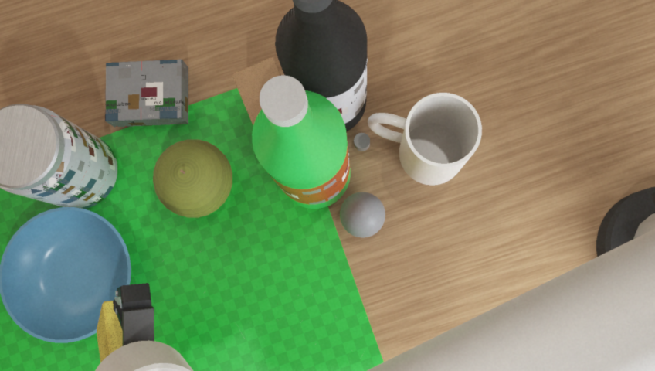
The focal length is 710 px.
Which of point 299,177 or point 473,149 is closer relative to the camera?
point 299,177

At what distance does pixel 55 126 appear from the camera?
0.621 meters

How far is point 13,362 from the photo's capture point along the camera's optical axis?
737 mm

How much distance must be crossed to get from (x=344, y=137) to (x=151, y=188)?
0.285 meters

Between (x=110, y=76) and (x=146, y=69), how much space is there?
3.9 cm

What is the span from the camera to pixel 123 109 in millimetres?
741

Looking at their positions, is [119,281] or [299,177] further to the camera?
[119,281]

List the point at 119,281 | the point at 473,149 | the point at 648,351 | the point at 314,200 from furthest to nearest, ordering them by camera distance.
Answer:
the point at 119,281 → the point at 314,200 → the point at 473,149 → the point at 648,351

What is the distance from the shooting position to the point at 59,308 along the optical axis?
2.416ft

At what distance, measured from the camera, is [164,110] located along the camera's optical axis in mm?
738

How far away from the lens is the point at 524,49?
2.494 feet

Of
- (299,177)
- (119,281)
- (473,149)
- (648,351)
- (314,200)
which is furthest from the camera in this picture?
(119,281)

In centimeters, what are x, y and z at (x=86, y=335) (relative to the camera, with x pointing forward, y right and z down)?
(69.9, -23.9, 14.8)

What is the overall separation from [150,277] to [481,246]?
0.348 m

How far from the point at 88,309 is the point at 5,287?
84 millimetres

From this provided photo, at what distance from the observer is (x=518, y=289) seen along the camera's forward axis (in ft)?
2.376

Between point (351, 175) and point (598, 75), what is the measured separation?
28.5cm

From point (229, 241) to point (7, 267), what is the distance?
0.741ft

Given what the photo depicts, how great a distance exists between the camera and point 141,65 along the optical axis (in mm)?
747

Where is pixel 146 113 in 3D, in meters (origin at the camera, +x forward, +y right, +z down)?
(0.739, -0.190, -0.076)

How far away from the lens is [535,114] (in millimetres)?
749

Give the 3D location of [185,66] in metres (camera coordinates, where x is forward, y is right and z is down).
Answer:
(0.762, -0.153, -0.129)
